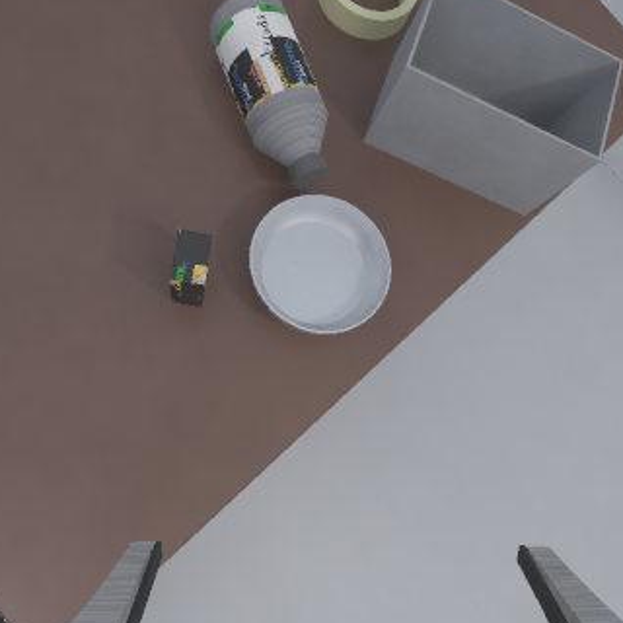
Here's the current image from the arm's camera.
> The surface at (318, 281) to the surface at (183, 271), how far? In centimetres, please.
roughly 12 centimetres
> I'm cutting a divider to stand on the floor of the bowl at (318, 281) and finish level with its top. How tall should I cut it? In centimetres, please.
roughly 2 centimetres
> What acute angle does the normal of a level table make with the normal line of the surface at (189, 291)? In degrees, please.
roughly 89 deg
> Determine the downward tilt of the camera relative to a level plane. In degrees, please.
roughly 69 deg
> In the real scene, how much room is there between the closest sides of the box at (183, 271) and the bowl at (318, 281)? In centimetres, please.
roughly 3 centimetres
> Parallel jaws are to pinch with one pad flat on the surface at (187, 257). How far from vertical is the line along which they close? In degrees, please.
roughly 0 deg
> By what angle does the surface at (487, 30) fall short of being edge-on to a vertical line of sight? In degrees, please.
roughly 0 deg
